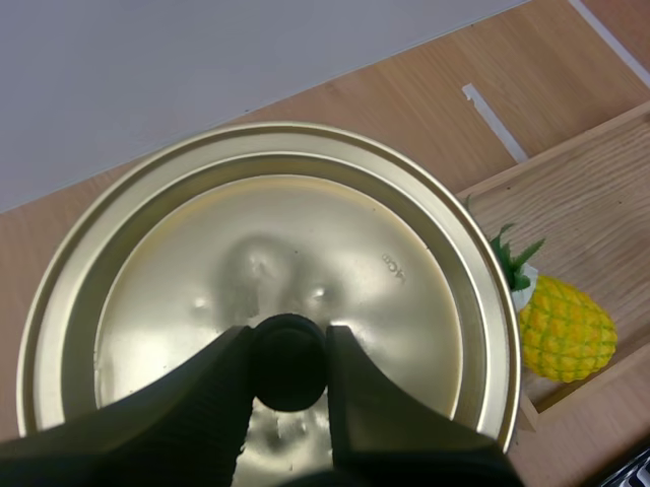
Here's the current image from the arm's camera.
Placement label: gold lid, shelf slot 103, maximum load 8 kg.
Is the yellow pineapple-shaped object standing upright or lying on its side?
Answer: It is lying on its side.
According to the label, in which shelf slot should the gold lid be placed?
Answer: Slot 103
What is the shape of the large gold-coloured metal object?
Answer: Round
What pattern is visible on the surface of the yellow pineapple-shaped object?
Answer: It has a criss-cross pattern of greenish lines on its yellow surface.
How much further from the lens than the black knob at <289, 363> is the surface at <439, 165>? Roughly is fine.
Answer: 21 centimeters
